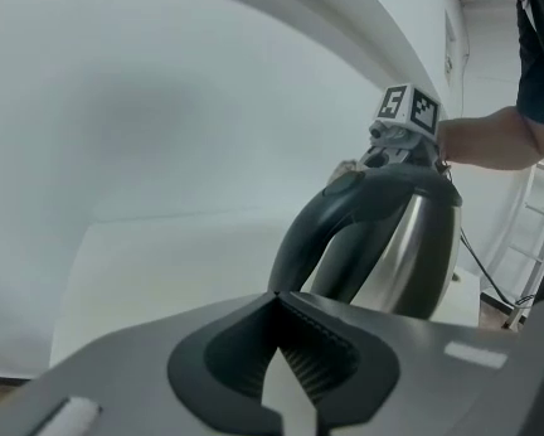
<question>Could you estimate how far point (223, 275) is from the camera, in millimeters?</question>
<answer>304 millimeters, roughly.</answer>
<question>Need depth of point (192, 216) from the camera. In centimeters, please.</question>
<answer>About 46.9 centimeters from the camera.</answer>
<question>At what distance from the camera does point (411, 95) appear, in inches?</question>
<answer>Somewhere near 7.4 inches.</answer>
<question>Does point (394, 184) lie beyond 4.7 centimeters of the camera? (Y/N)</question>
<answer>Y.</answer>
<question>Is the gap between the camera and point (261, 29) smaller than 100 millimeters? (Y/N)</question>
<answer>N.</answer>
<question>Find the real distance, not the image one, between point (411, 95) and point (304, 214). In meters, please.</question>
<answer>0.240 meters or so.</answer>
